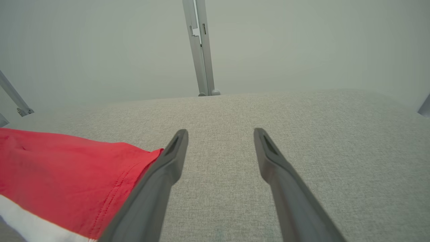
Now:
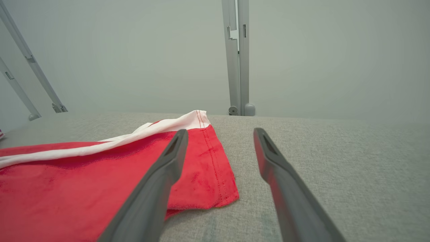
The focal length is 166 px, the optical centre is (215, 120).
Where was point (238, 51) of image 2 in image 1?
[201, 45]
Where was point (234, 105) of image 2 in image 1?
[202, 91]
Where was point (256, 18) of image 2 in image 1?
[212, 18]
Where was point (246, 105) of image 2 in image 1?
[213, 91]
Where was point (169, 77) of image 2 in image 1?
[142, 70]
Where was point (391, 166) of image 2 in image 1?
[293, 108]
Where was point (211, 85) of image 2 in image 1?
[181, 75]
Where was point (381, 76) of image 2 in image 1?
[307, 58]
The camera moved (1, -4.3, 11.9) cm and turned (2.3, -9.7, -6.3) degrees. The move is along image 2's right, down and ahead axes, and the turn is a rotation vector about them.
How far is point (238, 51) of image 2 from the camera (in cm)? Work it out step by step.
Same point in image 1: (201, 45)
Lens distortion: small
Without the rotation = (201, 45) rotated by (-2.3, 9.7, 6.3) degrees = (237, 53)
Disparity in y = 53 - 51 = 2 px, too small to triangulate
Depth ≈ 53.0 cm
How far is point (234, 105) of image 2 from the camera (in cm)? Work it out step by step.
Same point in image 1: (202, 91)
Lens distortion: small
Without the rotation = (202, 91) rotated by (-2.3, 9.7, 6.3) degrees = (233, 98)
Disparity in y = 98 - 105 = -7 px, too small to triangulate
Depth ≈ 62.4 cm
